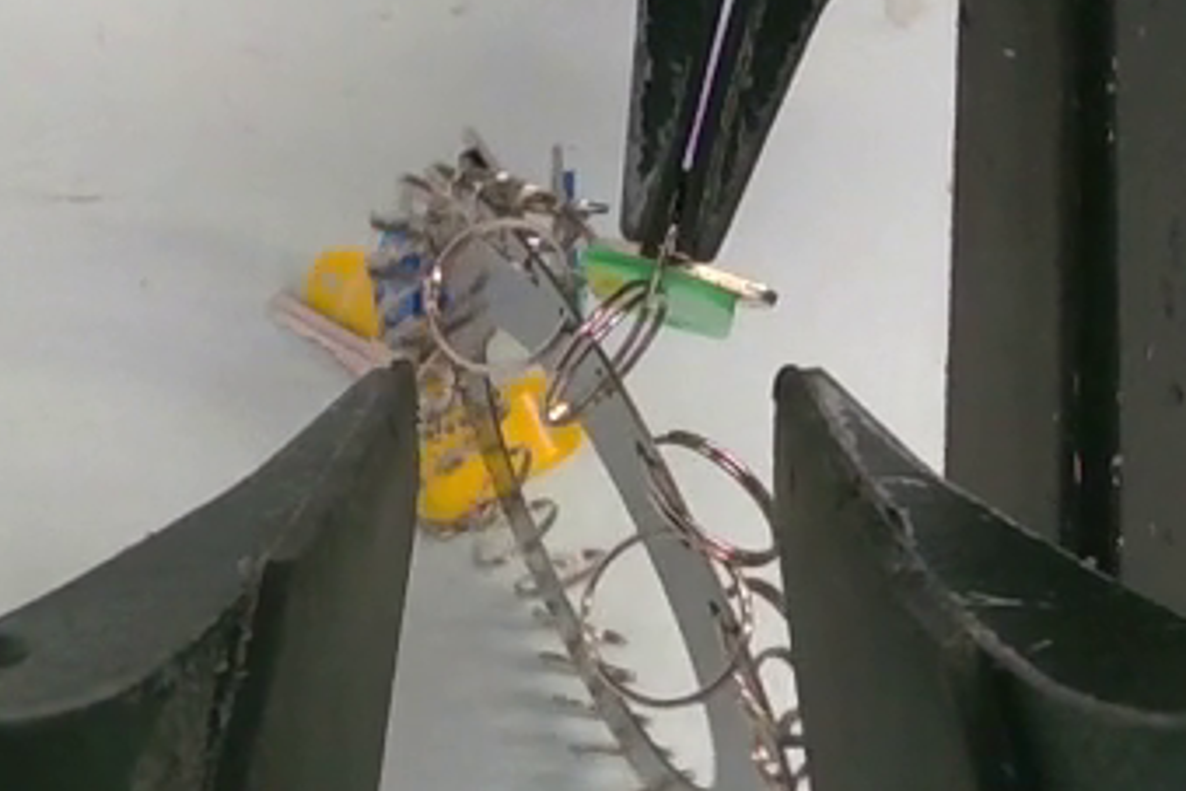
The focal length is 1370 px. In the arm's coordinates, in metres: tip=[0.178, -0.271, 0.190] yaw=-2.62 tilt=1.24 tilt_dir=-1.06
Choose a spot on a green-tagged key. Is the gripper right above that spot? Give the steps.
Green-tagged key: pixel (708, 295)
Where the gripper would land: (577, 587)
Offset right in the picture ≈ 0.015 m
Offset up in the picture ≈ 0.019 m
Picture right, in the arm's axes = (cos(yaw), sin(yaw)) = (cos(-2.62), sin(-2.62)) = (-0.867, -0.498)
Picture up, in the arm's axes = (-sin(yaw), cos(yaw)) = (0.498, -0.867)
Move = offset right × picture right + offset up × picture up = 0.015 × (-0.867, -0.498) + 0.019 × (0.498, -0.867) = (-0.004, -0.024) m
Target = tip + move = (0.178, -0.271) + (-0.004, -0.024) = (0.174, -0.295) m
Distance to move = √((-0.004)² + (-0.024)²) = 0.024 m
Lined up (within 0.02 m)? 0.024 ≥ 0.02, so no
